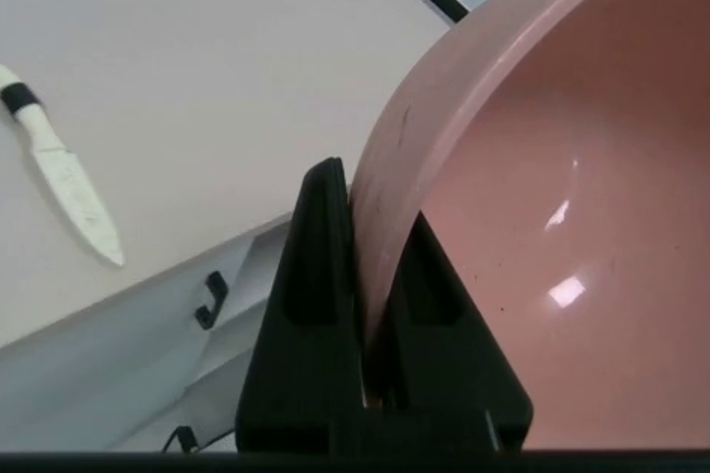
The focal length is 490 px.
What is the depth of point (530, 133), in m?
0.146
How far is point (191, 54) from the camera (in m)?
0.506
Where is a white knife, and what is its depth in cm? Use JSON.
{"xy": [57, 164], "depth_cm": 36.9}
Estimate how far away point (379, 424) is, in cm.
6.0
